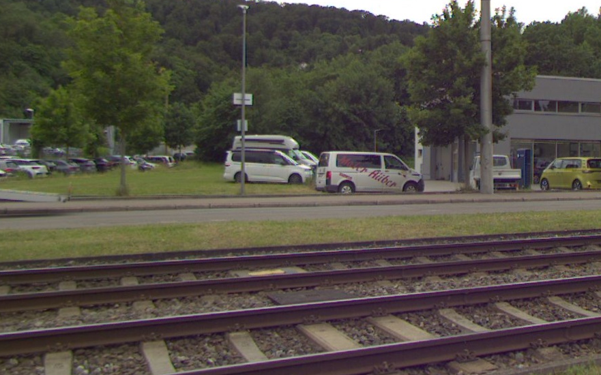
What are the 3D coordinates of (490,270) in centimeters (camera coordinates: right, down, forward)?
(243, 103, 844)

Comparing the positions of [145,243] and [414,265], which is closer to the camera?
[414,265]

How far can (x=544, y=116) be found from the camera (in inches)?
1717

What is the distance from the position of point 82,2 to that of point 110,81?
10.6 ft

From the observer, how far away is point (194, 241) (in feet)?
32.8

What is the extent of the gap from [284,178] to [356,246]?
100ft

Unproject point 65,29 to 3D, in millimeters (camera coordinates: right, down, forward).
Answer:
(-7770, -5147, 24097)

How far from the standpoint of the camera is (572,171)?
33033mm

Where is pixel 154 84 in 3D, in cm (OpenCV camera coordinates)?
(-491, -346, 2425)

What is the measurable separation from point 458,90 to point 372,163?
15.7 feet

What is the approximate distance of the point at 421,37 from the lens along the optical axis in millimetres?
27184

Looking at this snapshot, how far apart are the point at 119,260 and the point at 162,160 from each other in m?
63.3

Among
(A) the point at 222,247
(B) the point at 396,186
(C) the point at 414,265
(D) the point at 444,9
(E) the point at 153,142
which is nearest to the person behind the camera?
(C) the point at 414,265

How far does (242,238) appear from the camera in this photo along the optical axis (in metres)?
10.2

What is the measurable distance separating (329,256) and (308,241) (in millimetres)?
759

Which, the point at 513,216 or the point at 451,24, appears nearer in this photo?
the point at 513,216

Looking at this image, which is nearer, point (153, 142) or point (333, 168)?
point (333, 168)

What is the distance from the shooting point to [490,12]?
26895 mm

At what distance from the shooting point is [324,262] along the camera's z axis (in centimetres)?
918

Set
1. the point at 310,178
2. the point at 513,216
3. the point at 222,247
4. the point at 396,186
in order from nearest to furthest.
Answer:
the point at 222,247, the point at 513,216, the point at 396,186, the point at 310,178

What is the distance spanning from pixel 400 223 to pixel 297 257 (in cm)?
296

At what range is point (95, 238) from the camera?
32.9 ft

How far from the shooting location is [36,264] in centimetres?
893
